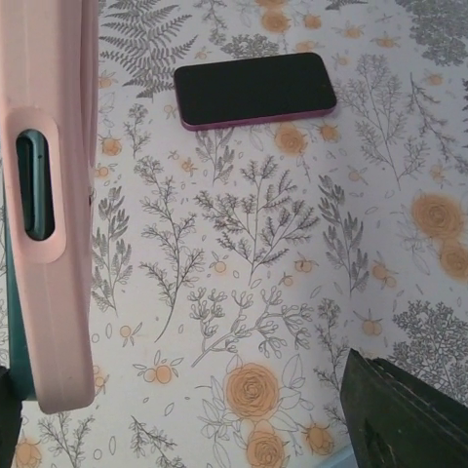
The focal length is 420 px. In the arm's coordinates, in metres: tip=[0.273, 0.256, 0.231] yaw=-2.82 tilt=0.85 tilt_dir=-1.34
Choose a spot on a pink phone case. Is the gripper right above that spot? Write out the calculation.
Pink phone case: at (44, 28)
Spot straight below the gripper: (165, 405)
Error right in the image ≈ -0.030 m
Error up in the image ≈ 0.056 m
Image right, in the arm's axes = (cos(yaw), sin(yaw)) = (cos(-2.82), sin(-2.82)) = (-0.949, -0.316)
Image up, in the arm's axes = (-sin(yaw), cos(yaw)) = (0.316, -0.949)
Move = error right × image right + error up × image up = -0.030 × (-0.949, -0.316) + 0.056 × (0.316, -0.949) = (0.046, -0.044) m
Target = tip + move = (0.273, 0.256) + (0.046, -0.044) = (0.319, 0.212) m
Length of the move = √(0.046² + (-0.044)²) = 0.064 m
Lined up (within 0.02 m)? 0.064 ≥ 0.02, so no
